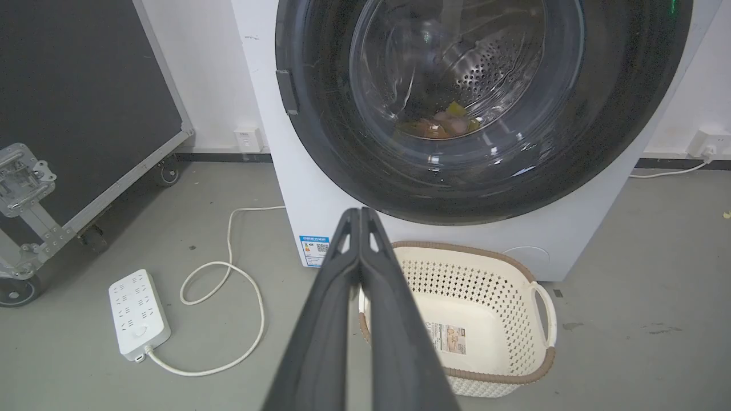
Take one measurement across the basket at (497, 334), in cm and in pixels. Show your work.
Physical size: about 25.4 cm
Edges: (461, 246), (518, 386)
Size in pixels = sqrt((518 - 461)^2 + (386 - 246)^2) = 151 px
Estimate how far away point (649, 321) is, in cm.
56.6
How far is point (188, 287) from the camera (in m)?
0.72
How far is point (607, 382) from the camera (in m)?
0.49
